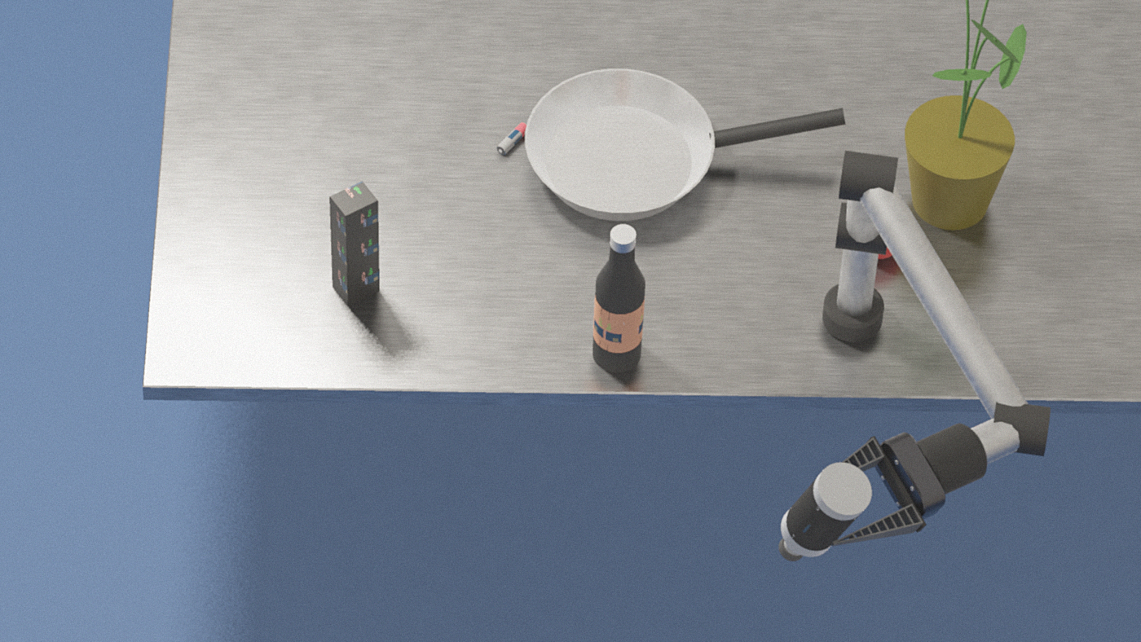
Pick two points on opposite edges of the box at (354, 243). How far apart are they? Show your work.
True size ≈ 5.8 cm
Edge pixels: (331, 244), (378, 242)
Apparent size = √((378 − 331)² + (244 − 242)²) = 47 px
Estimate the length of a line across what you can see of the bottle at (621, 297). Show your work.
True size ≈ 5.9 cm
Edge pixels: (595, 296), (644, 299)
Apparent size = √((644 − 595)² + (299 − 296)²) = 49 px
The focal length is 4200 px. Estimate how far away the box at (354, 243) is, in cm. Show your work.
Distance from the camera = focal length × true size / apparent size = 4200 × 5.8 / 47 = 518.3 cm
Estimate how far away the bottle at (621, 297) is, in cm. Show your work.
Distance from the camera = focal length × true size / apparent size = 4200 × 5.9 / 49 = 505.7 cm
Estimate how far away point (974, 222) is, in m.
5.278
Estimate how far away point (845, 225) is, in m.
5.019
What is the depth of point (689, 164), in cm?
533.0
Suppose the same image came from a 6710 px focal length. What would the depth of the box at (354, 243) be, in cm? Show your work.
Distance from the camera = focal length × true size / apparent size = 6710 × 5.8 / 47 = 828.0 cm
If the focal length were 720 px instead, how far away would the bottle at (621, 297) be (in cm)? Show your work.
Distance from the camera = focal length × true size / apparent size = 720 × 5.9 / 49 = 86.7 cm
